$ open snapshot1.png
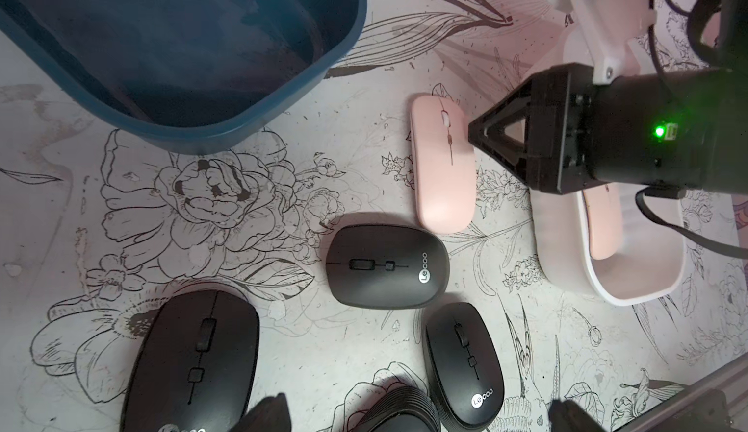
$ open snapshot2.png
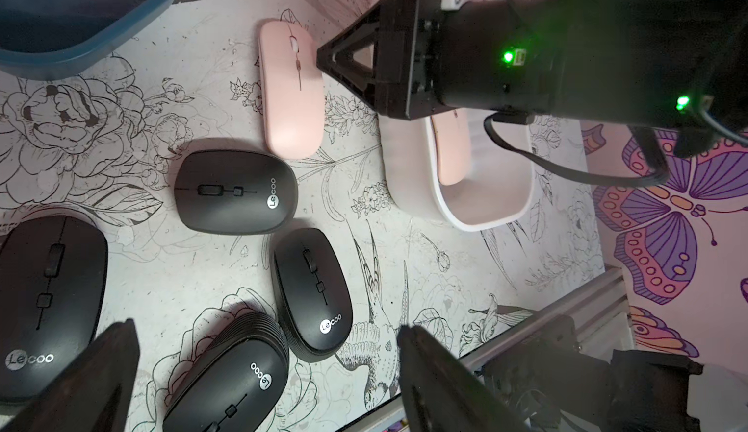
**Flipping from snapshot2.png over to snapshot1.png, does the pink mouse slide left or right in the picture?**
right

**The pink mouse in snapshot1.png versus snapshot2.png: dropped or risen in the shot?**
dropped

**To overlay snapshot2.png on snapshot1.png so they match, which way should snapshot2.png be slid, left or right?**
right

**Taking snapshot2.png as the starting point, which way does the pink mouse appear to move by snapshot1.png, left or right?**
right

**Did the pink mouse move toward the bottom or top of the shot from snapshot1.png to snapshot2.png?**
top

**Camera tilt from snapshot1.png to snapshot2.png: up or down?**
down

